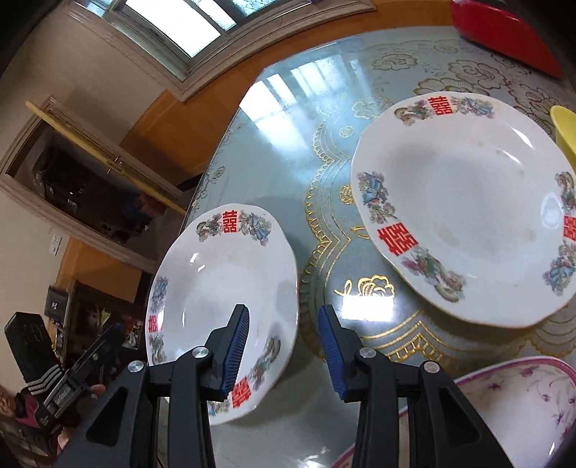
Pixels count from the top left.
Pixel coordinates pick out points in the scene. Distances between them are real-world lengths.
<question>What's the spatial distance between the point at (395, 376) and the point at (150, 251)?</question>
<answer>281.4 cm.</answer>
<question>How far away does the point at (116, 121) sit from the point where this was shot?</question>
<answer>134.1 cm.</answer>
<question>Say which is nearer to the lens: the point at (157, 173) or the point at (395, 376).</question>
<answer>The point at (395, 376).</answer>
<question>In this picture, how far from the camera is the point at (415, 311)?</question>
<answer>12.3 cm.</answer>
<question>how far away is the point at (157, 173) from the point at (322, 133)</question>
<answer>250.5 cm.</answer>
